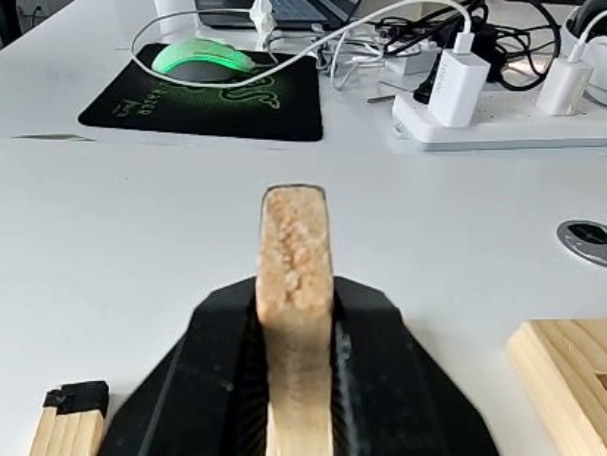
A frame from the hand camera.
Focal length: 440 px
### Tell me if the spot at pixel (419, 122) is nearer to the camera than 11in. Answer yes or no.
No

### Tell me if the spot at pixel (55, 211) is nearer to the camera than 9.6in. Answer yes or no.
No

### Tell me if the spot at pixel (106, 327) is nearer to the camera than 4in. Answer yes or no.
No

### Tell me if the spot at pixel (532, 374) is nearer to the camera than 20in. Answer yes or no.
Yes

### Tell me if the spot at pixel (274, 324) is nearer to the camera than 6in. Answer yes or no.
Yes

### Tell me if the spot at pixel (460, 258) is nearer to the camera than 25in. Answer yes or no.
Yes

